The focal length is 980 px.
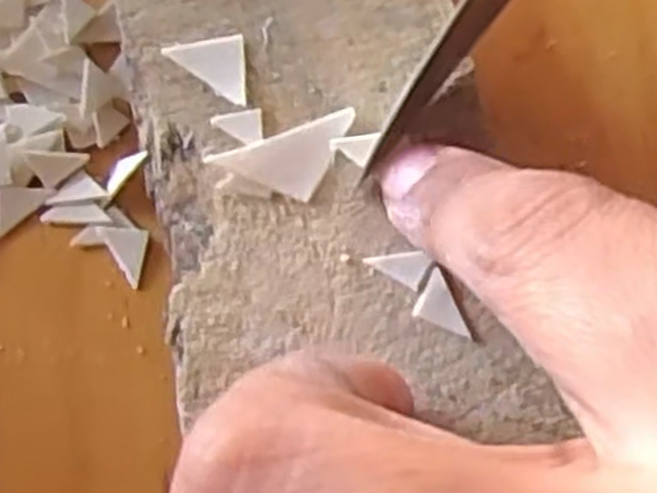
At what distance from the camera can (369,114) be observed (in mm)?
154

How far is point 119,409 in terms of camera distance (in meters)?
0.153

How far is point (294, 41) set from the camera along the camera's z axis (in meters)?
0.158

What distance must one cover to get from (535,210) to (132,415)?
0.076 metres

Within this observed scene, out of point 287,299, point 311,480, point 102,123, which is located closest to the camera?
point 311,480

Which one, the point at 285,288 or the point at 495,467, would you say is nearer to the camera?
the point at 495,467

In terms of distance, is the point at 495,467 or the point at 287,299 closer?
the point at 495,467

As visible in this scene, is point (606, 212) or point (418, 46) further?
point (418, 46)

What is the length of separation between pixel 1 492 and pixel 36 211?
4.5 cm

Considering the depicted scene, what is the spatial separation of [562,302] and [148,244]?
8.2 centimetres

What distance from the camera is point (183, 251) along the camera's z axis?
5.86 inches

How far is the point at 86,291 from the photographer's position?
0.520ft

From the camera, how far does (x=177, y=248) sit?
0.149m

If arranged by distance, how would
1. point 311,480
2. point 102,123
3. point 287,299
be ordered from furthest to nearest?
1. point 102,123
2. point 287,299
3. point 311,480

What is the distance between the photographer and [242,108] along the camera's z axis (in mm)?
153

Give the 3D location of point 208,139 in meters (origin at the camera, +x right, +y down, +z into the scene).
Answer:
(-0.019, -0.017, 0.152)

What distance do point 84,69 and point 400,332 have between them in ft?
0.235

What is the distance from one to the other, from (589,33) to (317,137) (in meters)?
0.057

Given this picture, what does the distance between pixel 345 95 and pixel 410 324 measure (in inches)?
1.50

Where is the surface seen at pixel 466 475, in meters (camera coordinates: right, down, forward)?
(0.012, 0.020, 0.086)

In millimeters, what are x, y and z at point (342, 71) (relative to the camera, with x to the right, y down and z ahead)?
(2, -28, 157)

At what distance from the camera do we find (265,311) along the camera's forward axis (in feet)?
0.472

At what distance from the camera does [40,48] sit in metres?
0.168
